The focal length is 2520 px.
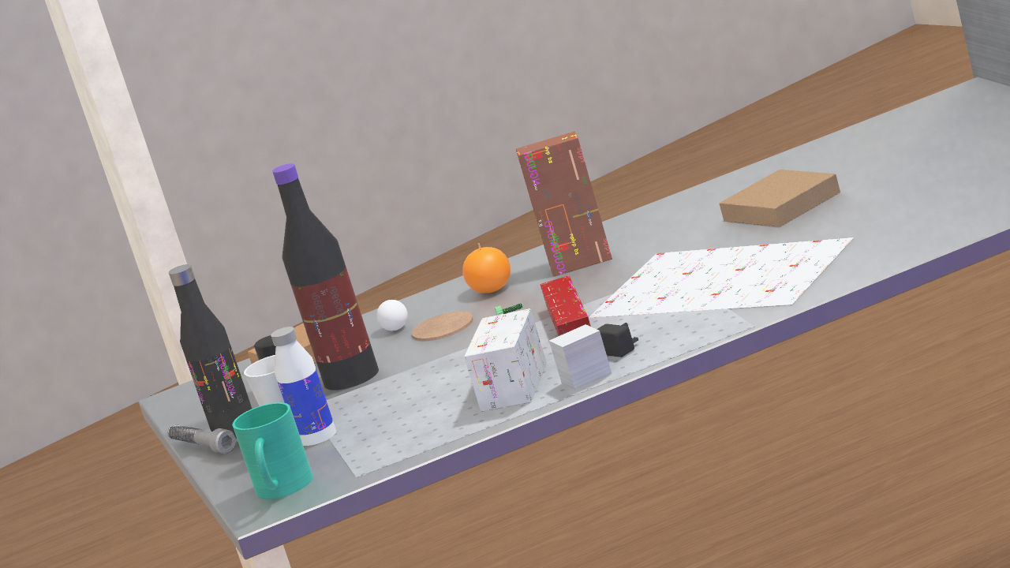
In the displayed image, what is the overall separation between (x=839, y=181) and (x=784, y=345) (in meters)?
1.986

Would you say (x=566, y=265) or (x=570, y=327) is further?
(x=566, y=265)

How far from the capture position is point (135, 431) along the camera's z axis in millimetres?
6165

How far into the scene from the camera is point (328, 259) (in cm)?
326.5

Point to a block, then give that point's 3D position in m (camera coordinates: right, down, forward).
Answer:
[580,356], at (0.092, 0.089, 3.075)

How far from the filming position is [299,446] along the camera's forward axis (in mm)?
3030

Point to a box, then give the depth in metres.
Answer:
(505, 360), 3.068 metres

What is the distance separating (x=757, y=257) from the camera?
334.2cm

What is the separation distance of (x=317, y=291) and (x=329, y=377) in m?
0.123

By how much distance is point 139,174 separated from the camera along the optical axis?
432.8 cm

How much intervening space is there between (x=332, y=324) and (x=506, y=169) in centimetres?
362.5

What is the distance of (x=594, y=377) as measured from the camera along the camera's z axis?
308.8 cm

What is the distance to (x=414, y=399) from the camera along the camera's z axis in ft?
10.515

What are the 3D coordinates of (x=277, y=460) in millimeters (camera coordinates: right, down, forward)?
(-272, 210, 3010)

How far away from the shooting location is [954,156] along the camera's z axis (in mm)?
3504

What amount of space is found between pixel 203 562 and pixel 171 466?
0.619 metres

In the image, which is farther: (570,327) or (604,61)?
(604,61)

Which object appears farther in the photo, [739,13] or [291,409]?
[739,13]

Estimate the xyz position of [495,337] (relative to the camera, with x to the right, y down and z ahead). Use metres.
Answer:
(-0.011, 0.066, 3.107)
